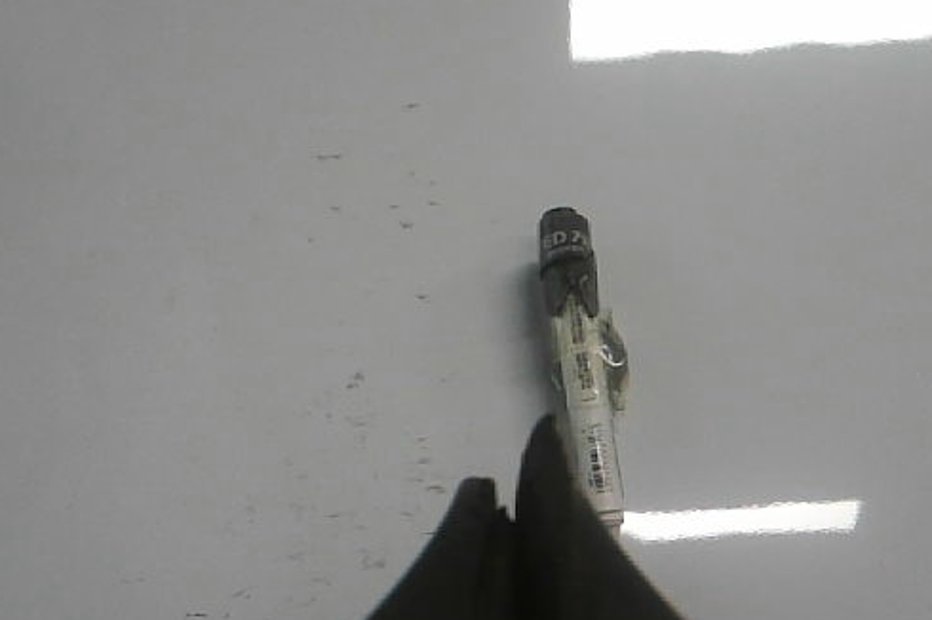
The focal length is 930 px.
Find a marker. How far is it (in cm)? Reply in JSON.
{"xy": [586, 345], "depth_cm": 33.5}
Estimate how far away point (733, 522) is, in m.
0.345
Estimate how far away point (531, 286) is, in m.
0.365
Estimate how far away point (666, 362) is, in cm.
36.0
